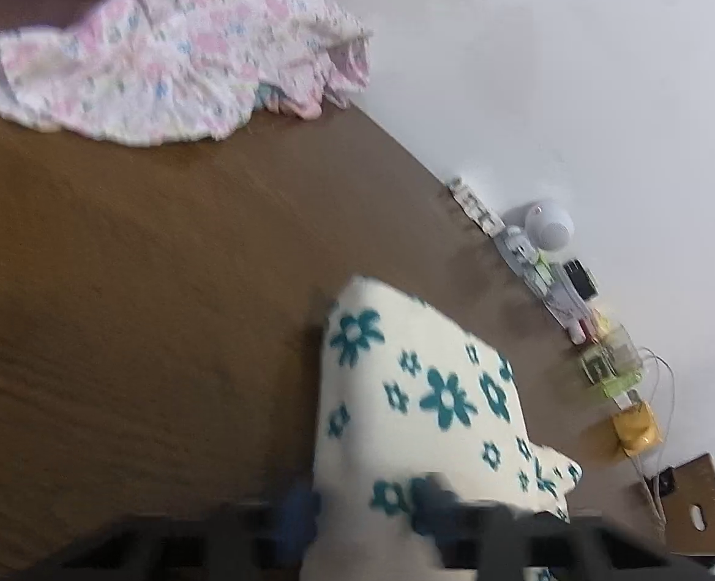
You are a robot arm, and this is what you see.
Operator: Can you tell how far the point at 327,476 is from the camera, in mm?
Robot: 161
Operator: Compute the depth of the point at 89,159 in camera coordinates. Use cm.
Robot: 19.1
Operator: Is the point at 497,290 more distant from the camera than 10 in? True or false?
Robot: True
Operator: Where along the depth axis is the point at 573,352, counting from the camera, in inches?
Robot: 29.7
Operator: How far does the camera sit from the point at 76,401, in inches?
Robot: 5.0
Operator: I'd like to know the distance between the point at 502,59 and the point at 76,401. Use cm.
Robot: 64.2
